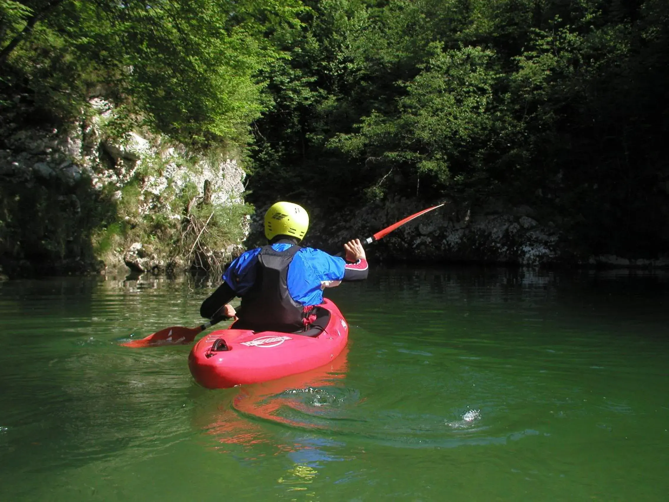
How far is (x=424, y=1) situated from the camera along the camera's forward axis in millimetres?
21906

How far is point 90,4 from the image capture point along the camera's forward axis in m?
10.1

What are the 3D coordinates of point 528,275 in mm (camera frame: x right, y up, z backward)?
(4774, -590, -13797)

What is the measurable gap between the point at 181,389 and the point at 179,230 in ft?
36.1

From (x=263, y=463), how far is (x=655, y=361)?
3.63 metres

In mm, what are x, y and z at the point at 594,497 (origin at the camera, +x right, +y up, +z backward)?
(1028, -974, -2221)

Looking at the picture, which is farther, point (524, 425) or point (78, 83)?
point (78, 83)

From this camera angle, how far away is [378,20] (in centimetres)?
2492

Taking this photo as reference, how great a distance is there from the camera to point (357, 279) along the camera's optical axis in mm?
4652

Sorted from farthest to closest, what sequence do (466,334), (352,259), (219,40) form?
1. (219,40)
2. (466,334)
3. (352,259)

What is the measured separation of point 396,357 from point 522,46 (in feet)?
57.4

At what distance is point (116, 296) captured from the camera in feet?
29.1

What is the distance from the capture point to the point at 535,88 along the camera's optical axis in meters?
17.5

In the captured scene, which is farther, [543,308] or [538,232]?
[538,232]

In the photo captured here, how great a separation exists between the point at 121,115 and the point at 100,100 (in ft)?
5.42

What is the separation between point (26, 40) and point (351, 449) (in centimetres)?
1119

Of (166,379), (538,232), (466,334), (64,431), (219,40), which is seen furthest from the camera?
(538,232)

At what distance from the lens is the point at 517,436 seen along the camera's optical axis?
9.37ft

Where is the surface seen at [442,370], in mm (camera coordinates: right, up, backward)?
(824, -909, -4285)

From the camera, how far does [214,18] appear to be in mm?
9742

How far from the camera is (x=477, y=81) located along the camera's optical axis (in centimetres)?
1794

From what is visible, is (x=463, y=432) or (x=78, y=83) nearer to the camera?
(x=463, y=432)

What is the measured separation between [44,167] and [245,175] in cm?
793
